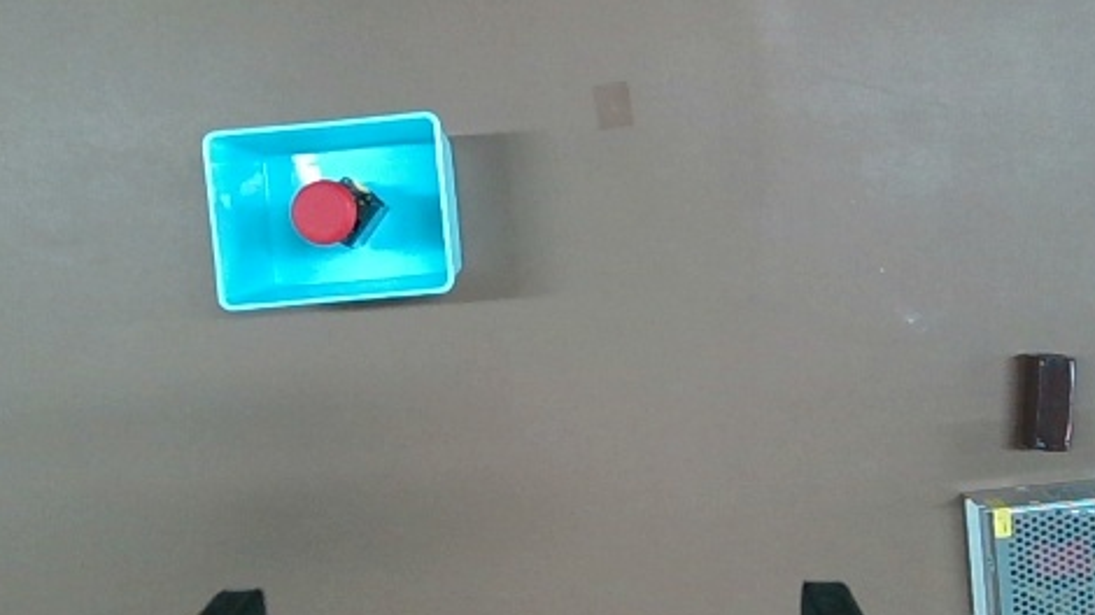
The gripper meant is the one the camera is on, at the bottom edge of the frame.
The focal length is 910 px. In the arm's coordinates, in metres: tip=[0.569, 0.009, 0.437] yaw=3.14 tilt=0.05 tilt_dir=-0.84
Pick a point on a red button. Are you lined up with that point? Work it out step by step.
Red button: pixel (322, 210)
Going straight down, the gripper lands at: (604, 324)
Offset right in the image ≈ -0.162 m
Offset up in the image ≈ 0.079 m
Image right, in the arm's axes = (cos(yaw), sin(yaw)) = (cos(3.14), sin(3.14)) = (-1.000, 0.002)
Image up, in the arm's axes = (-sin(yaw), cos(yaw)) = (-0.002, -1.000)
Move = offset right × image right + offset up × image up = -0.162 × (-1.000, 0.002) + 0.079 × (-0.002, -1.000) = (0.162, -0.079) m
New position = tip + move = (0.569, 0.009) + (0.162, -0.079) = (0.731, -0.070) m
Distance to move = √(0.162² + (-0.079)²) = 0.180 m
Lined up (within 0.02 m)? 0.180 ≥ 0.02, so no
